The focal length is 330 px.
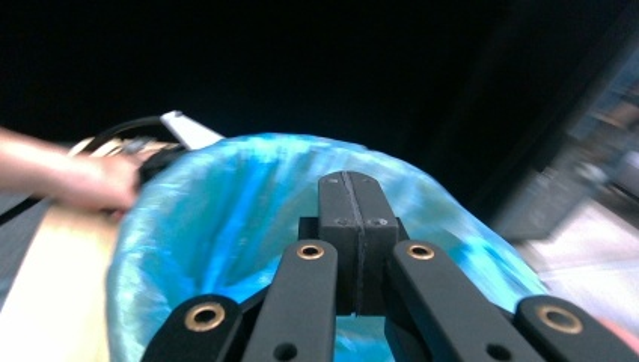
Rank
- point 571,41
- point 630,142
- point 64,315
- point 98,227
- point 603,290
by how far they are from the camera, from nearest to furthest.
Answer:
point 64,315, point 98,227, point 571,41, point 630,142, point 603,290

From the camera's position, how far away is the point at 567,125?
1.19 meters

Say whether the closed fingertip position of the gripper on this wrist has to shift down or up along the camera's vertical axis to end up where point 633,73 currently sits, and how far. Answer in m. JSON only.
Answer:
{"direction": "up", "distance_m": 0.376}

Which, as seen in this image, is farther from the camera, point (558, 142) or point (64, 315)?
point (558, 142)

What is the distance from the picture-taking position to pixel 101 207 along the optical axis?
14.08 inches

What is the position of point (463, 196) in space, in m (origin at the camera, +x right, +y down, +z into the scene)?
(0.648, 0.072, 1.460)

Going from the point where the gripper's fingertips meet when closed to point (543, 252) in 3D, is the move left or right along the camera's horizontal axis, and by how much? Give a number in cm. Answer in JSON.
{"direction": "right", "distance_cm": 125.0}

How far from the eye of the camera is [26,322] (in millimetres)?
275

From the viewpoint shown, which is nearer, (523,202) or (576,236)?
(523,202)

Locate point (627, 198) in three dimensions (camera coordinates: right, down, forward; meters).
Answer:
(2.801, 0.160, 2.946)

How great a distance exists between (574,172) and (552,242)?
0.68 meters

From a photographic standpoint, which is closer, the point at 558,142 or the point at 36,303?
the point at 36,303

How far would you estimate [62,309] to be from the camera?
11.39 inches

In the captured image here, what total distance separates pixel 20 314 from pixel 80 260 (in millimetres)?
64

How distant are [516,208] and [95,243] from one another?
1643 millimetres

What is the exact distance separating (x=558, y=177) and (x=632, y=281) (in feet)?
3.31

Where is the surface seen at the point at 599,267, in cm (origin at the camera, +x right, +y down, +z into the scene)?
(161.3, 50.0, 186.8)

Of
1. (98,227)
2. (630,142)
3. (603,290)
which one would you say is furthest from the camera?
(603,290)

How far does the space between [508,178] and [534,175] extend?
9.6 cm

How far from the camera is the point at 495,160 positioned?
4.338 ft

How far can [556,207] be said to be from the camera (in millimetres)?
1611

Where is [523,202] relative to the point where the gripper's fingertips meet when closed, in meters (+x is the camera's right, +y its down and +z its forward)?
(0.940, 0.096, 1.392)

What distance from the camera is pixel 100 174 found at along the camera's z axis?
0.35 m

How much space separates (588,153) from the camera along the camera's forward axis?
139.2 cm

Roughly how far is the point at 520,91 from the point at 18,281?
1432 mm

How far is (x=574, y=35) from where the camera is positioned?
1.08 metres

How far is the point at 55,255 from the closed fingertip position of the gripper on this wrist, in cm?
35.4
